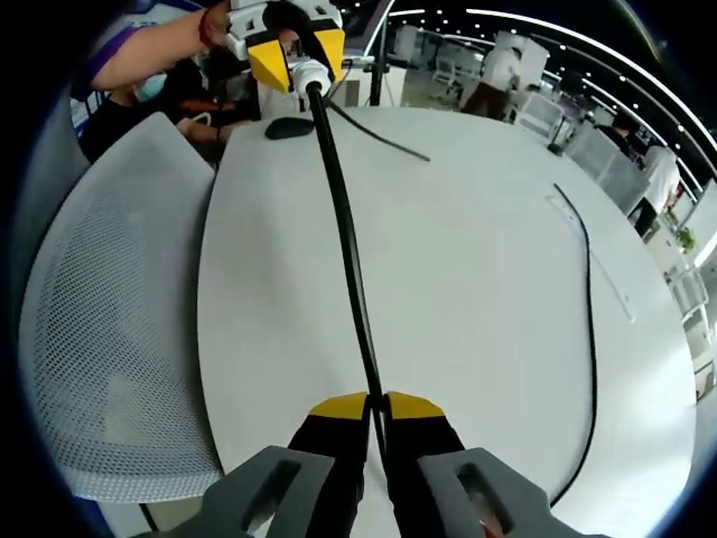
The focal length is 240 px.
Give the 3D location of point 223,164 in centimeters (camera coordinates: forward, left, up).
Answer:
(32.7, 25.6, 20.2)

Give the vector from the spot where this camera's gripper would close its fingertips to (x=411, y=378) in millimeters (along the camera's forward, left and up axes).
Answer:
(44, -29, -14)

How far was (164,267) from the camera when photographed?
0.605 ft

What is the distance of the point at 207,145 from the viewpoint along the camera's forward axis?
679 mm

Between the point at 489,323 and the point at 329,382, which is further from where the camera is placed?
the point at 489,323

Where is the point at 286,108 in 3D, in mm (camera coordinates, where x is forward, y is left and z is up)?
(1371, 619, 1281)

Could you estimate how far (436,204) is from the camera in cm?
28.9

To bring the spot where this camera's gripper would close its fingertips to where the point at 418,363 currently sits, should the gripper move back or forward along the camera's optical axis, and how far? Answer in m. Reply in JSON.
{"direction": "forward", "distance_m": 0.051}

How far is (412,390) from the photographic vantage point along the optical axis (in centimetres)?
16.4

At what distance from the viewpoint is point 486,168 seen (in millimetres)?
375

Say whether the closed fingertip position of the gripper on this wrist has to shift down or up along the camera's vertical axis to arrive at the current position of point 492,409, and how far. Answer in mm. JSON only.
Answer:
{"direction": "down", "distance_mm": 46}

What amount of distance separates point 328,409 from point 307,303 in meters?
0.123

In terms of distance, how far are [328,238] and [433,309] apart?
125 mm

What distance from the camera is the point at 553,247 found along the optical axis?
0.901 feet

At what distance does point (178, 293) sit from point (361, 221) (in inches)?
8.60

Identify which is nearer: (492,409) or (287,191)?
(492,409)

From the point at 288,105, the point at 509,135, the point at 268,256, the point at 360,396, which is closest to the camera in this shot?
the point at 360,396

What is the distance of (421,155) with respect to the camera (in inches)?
14.40

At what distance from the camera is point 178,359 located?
157 mm

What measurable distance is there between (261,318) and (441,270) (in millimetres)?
174

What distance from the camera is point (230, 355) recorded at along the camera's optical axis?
16.3 centimetres

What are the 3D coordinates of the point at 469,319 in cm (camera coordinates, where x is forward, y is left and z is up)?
(20.1, -9.2, -3.7)

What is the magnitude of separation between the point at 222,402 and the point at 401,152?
1.371 ft

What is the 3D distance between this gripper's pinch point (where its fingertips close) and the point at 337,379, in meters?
0.049

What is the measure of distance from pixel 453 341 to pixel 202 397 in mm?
231

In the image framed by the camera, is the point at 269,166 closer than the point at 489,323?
No

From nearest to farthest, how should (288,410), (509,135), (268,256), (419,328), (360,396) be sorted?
(360,396) → (288,410) → (419,328) → (268,256) → (509,135)
